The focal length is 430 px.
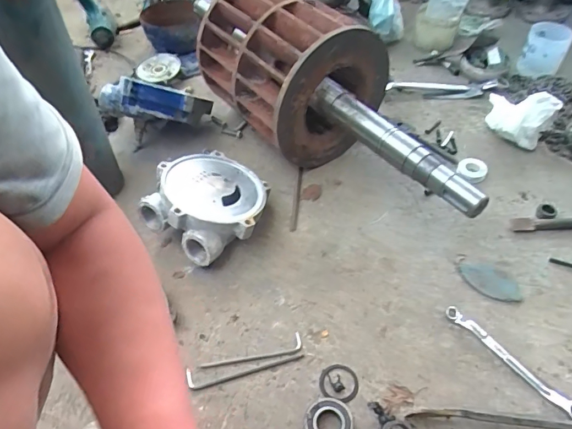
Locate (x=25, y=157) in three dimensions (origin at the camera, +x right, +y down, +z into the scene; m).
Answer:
(-0.150, -0.033, 0.253)

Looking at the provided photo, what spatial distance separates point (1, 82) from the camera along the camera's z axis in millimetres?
239

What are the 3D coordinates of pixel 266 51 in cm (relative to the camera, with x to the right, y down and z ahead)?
(-4.2, -36.3, 98.7)

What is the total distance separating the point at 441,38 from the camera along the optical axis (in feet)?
5.14

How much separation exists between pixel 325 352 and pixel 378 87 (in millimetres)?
675

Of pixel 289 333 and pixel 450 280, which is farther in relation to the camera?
pixel 450 280

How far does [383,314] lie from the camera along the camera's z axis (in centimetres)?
71.8

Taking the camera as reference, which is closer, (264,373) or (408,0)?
(264,373)

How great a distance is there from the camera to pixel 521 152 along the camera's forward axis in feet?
3.30

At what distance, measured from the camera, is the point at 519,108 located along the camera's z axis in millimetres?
1009

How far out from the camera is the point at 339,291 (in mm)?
754

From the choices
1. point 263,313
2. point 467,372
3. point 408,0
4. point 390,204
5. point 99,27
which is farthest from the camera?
point 408,0

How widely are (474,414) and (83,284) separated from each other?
1.792 ft

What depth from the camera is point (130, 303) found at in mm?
320

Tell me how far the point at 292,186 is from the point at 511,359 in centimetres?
53.4

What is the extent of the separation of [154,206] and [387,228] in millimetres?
448

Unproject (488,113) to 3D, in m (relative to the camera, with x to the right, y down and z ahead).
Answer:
(0.503, -0.250, 1.078)

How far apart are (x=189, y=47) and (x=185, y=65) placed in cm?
5.5

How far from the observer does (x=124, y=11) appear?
178.7 cm

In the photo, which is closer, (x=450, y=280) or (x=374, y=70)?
(x=450, y=280)

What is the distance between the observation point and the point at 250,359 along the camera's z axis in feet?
2.19

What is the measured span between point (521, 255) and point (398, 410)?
0.39 m

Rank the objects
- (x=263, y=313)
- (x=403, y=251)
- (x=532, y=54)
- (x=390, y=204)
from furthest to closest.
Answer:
1. (x=532, y=54)
2. (x=390, y=204)
3. (x=403, y=251)
4. (x=263, y=313)
